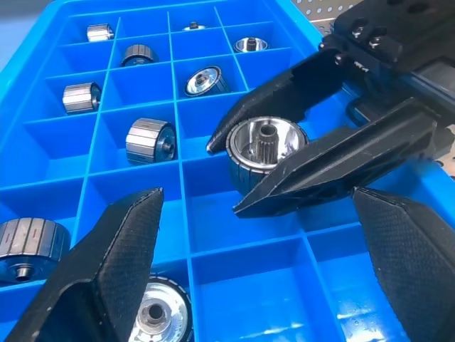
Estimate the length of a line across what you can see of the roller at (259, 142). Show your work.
Physical size ≈ 3.8 cm
Opposite edges: (229, 168), (287, 120)
Size in pixels = √((287 - 229)² + (168 - 120)²) = 75 px
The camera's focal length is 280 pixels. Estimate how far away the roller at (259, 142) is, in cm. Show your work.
Distance from the camera = focal length × physical size / size in pixels = 280 × 3.8 / 75 = 14.2 cm
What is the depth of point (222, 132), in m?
0.151
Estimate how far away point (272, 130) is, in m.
0.138
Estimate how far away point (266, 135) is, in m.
0.137
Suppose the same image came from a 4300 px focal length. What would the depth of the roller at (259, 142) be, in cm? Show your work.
Distance from the camera = focal length × physical size / size in pixels = 4300 × 3.8 / 75 = 217.9 cm
